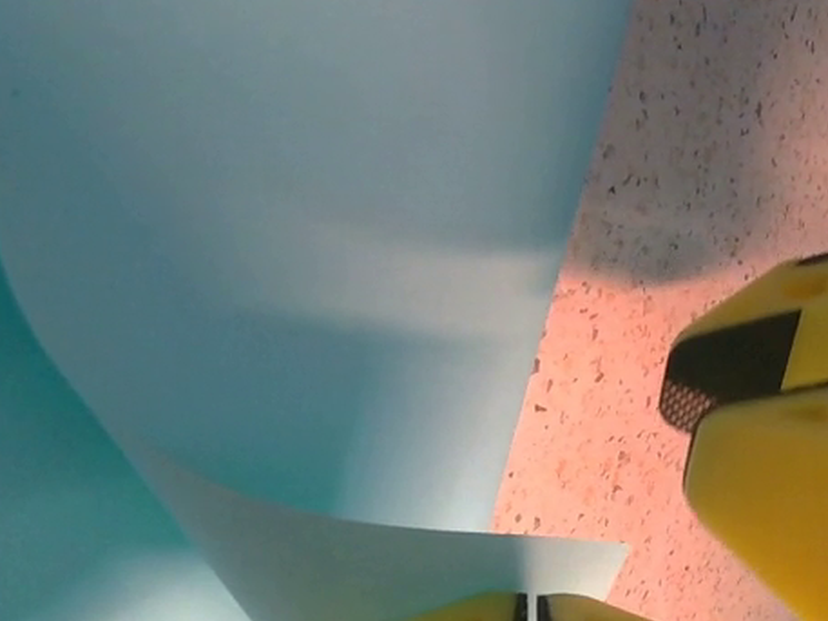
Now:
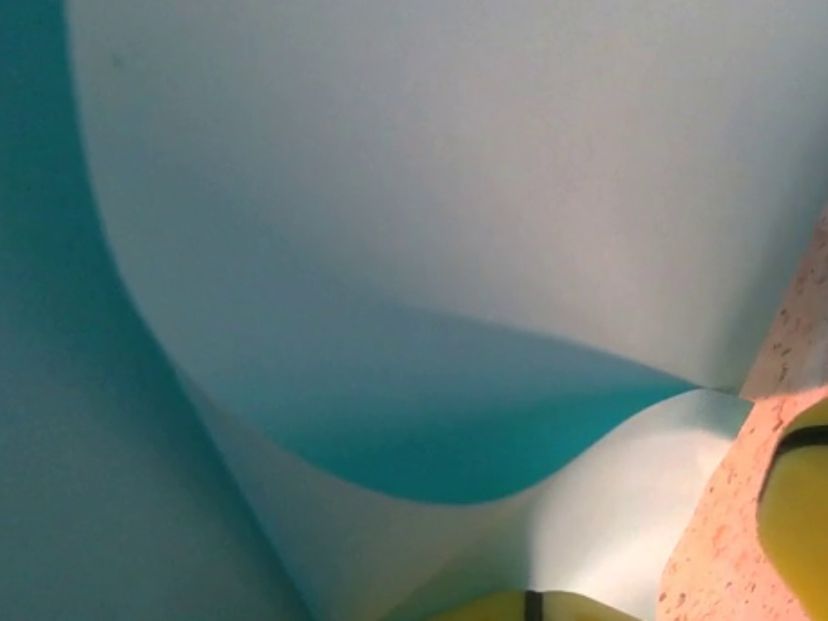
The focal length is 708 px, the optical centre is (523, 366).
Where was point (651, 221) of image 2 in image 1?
[454, 210]
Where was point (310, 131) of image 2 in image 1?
[199, 146]
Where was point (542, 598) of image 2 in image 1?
on the gripper
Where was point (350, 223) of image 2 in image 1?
[229, 205]
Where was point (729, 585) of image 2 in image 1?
[581, 517]
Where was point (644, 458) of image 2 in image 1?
[479, 394]
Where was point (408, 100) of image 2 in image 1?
[262, 127]
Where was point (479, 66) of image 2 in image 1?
[309, 104]
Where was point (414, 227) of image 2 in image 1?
[273, 209]
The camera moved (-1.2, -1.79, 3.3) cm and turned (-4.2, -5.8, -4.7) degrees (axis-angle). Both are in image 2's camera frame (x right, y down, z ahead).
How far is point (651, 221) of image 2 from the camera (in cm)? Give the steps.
Match in image 1: (454, 210)
Lens distortion: small
Without the rotation = (454, 210) rotated by (4.2, 5.8, 4.7) degrees = (541, 153)
Disparity in x = 541 − 651 = -110 px
Pixels from centre = 541 − 523 = 18 px
Depth = (focal length × move right − pixels from centre × move ahead) ÷ disparity = (708 × (-1.2) − 18 × 3.3) ÷ (-110) = (-849.6 − 59.4) ÷ (-110) = -909 ÷ (-110) = 8.3 cm
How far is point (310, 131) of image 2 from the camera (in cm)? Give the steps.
Match in image 1: (199, 146)
Lens distortion: small
Without the rotation = (199, 146) rotated by (4.2, 5.8, 4.7) degrees = (295, 75)
Disparity in y = 75 − 131 = -56 px
Pixels from centre = 75 − 366 = -291 px
Depth = (focal length × move down − pixels from centre × move ahead) ÷ disparity = (708 × (-1.79) − (-291) × 3.3) ÷ (-56) = (-1267.32 − (-960.3)) ÷ (-56) = -307.02 ÷ (-56) = 5.5 cm
